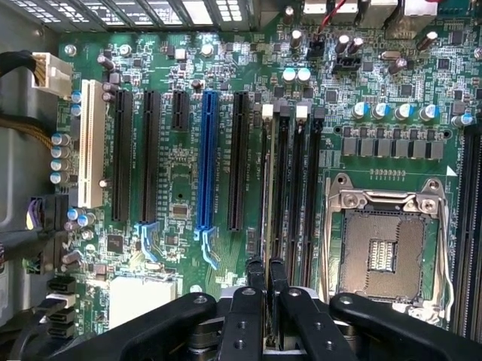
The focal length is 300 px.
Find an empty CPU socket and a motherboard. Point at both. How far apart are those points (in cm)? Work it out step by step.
Empty CPU socket: at (384, 249), depth ~ 18.9 cm
Motherboard: at (177, 189), depth ~ 20.6 cm
Offset across the image ~ 14.1 cm
Depth offset = 20.6 - 18.9 = 1.7 cm
Straight-line distance = sqrt(offset across the image**2 + depth offset**2) = sqrt(14.1**2 + 1.7**2) = 14.2 cm
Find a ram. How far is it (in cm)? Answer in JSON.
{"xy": [265, 195], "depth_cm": 19.7}
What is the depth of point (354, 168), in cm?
19.0
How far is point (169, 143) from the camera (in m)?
0.205
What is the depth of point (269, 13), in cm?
19.3
